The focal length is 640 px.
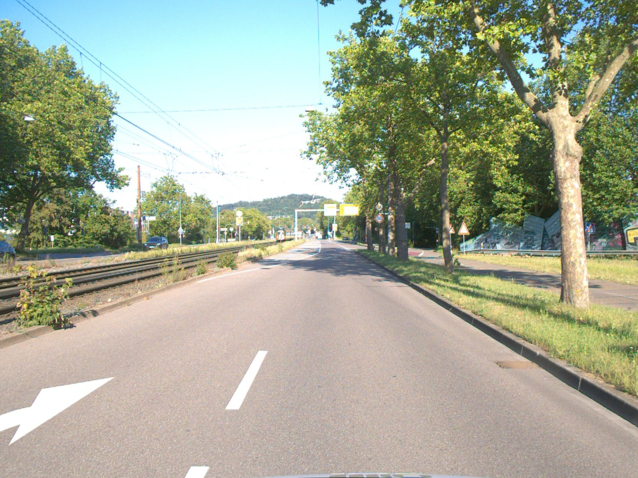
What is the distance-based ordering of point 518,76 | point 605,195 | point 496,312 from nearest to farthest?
point 496,312, point 518,76, point 605,195

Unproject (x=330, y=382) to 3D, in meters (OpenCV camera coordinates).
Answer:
(0.12, 1.45, 6.85)

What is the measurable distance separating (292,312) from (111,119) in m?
57.0

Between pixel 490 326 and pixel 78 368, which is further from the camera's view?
pixel 490 326

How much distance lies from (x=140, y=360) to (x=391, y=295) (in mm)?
10049

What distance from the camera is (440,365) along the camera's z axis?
26.0 ft

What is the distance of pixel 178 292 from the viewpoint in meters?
17.6

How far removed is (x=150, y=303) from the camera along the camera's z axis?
14.6 meters

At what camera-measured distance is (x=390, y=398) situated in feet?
20.6

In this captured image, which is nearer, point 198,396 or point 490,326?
point 198,396

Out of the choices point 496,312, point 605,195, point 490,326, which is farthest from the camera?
point 605,195

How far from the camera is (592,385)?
6472 millimetres

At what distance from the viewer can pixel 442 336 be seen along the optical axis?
10.1 m

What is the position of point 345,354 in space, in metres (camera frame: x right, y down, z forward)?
(0.35, 1.45, 8.49)

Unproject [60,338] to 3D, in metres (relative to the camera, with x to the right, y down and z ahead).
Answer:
(-3.78, 1.39, 9.63)

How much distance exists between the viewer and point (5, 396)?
6.25 metres

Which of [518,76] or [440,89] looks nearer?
[518,76]

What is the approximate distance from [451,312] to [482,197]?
2239 inches

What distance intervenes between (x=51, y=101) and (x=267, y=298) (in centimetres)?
4354

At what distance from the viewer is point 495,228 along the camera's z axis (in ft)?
212

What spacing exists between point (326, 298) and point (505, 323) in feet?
21.8

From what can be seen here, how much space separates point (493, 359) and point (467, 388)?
1781 millimetres

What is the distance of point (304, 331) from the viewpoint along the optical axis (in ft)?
34.5
